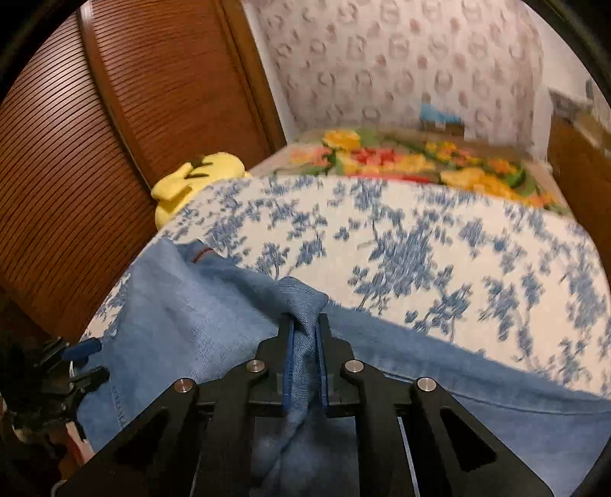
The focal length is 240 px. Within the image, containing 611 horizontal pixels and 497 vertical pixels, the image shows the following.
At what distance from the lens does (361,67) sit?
48.84 inches

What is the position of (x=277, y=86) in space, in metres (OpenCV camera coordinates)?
(-0.151, -1.478, 1.612)

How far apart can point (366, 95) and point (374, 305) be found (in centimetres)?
182.8

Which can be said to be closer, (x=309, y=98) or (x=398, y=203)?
(x=398, y=203)

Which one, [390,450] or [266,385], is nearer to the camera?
[390,450]

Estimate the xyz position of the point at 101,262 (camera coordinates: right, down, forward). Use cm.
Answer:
(-65.5, -0.1, 61.3)

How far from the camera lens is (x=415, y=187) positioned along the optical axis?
9.63 inches

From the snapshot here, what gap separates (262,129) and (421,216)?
3.658 feet

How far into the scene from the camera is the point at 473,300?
5.50 inches

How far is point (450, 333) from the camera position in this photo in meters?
0.132

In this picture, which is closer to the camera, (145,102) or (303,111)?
(145,102)

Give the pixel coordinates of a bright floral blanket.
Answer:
(412, 161)

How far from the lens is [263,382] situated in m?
0.072

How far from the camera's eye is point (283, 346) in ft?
0.303

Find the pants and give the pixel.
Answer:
[183, 306]

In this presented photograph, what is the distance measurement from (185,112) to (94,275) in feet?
2.202

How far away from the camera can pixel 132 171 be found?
644 mm

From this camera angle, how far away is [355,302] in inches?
6.78

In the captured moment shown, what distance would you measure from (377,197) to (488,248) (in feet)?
0.436
